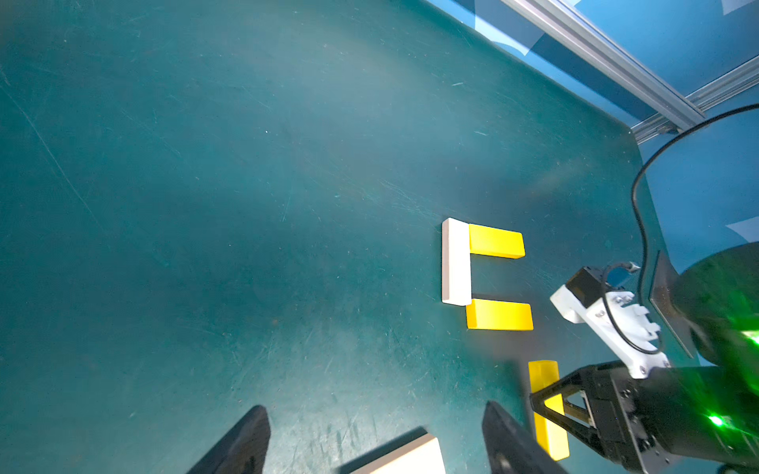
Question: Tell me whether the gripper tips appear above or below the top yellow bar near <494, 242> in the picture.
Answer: below

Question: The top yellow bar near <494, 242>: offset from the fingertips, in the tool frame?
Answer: right: 0.136 m, down: 0.048 m and forward: 0.211 m

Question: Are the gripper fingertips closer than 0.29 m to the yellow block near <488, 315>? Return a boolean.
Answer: true

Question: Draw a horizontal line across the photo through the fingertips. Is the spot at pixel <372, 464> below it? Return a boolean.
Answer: true

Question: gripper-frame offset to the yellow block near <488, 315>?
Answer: right: 0.119 m, down: 0.100 m and forward: 0.157 m

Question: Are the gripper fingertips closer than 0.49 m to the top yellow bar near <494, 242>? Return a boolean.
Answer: true

